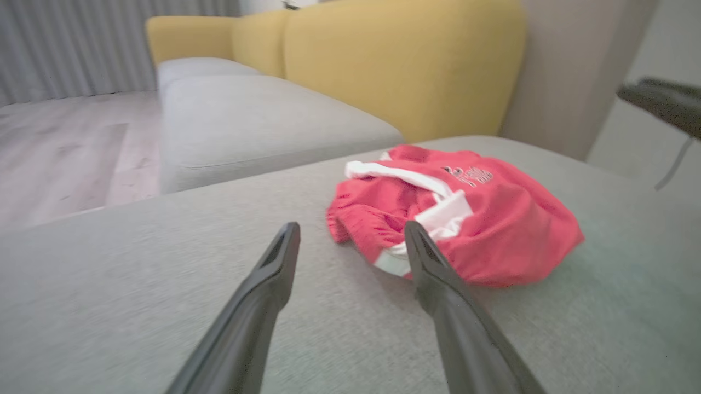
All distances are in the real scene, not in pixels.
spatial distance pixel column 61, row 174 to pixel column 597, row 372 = 1.740 m
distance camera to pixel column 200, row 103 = 0.752 m
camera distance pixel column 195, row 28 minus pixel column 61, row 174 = 1.005 m
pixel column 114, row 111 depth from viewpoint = 2.018 m
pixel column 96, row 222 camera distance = 0.253 m
